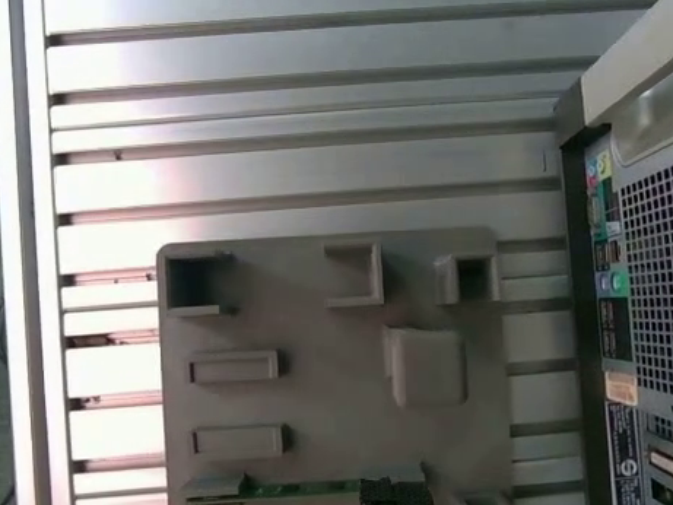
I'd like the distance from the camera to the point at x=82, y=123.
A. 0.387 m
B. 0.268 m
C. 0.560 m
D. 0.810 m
A
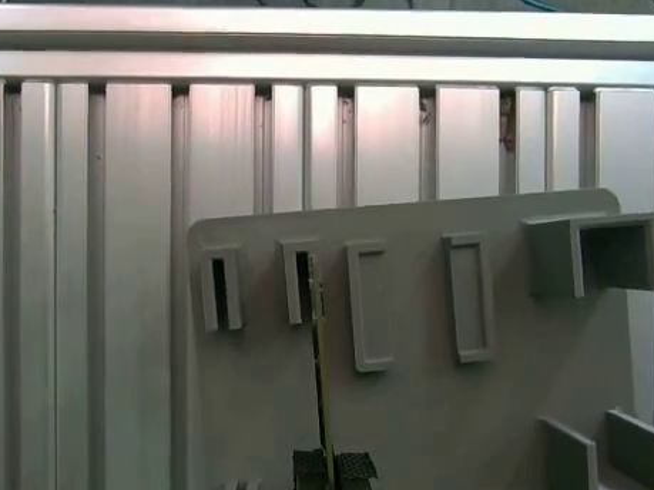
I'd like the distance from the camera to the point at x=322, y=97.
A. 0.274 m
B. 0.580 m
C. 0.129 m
A
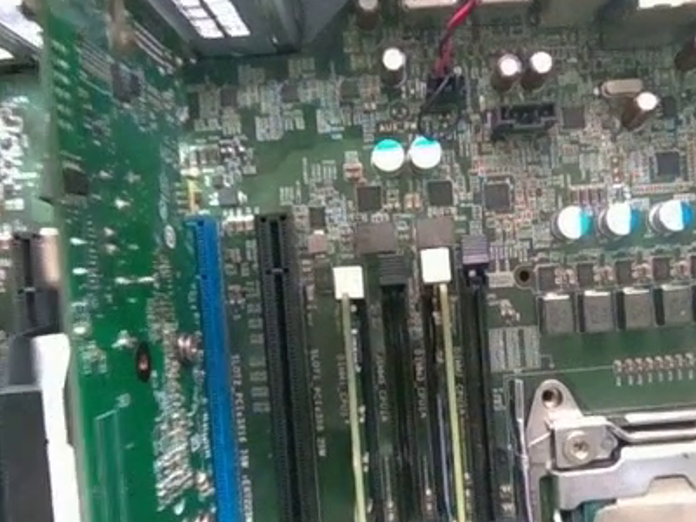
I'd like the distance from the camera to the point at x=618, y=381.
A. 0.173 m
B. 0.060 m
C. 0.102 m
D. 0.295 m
A
